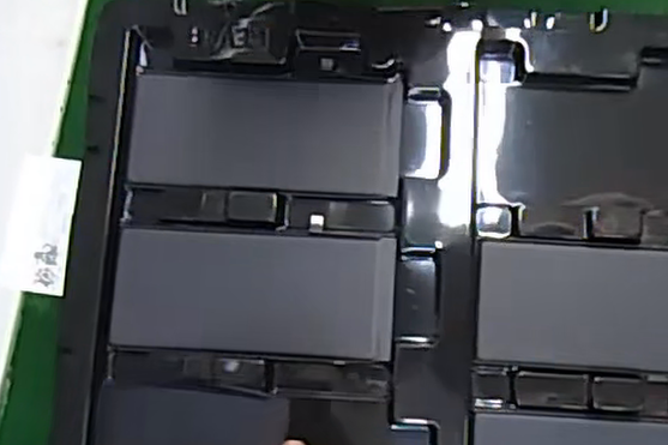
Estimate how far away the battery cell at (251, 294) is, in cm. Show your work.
Opposite edges: (114, 288), (394, 301)
Real span ≈ 10.0 cm
Apparent span = √((394 - 114)² + (301 - 288)²) = 280 px
Focal length ≈ 820 px
Depth = focal length × real span / apparent span = 820 × 10.0 / 280 = 29.3 cm
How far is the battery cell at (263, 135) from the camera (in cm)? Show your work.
Opposite edges: (129, 128), (400, 139)
Real span ≈ 10.0 cm
Apparent span = √((400 - 129)² + (139 - 128)²) = 271 px
Depth = focal length × real span / apparent span = 820 × 10.0 / 271 = 30.3 cm
